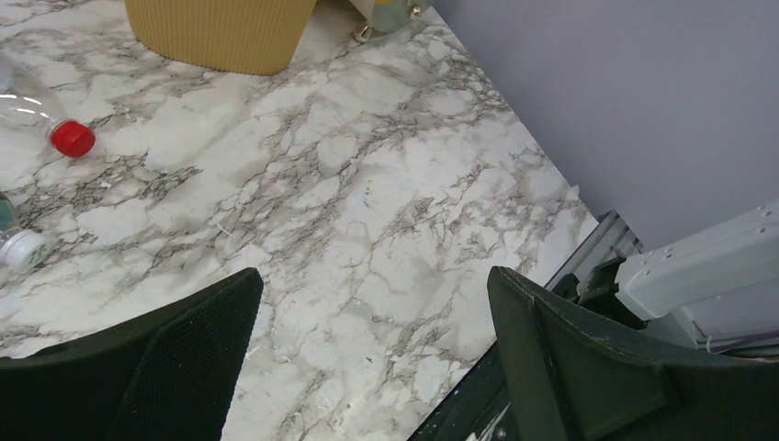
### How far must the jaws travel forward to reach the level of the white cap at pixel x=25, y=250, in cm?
10.6 centimetres

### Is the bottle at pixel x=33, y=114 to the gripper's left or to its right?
left

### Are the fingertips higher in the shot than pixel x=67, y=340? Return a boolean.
true

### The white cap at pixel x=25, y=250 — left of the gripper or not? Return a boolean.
true

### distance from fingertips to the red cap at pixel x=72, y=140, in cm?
36.9 centimetres

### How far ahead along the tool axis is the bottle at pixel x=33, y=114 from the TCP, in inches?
10.0 inches

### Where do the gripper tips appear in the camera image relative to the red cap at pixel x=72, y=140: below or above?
below

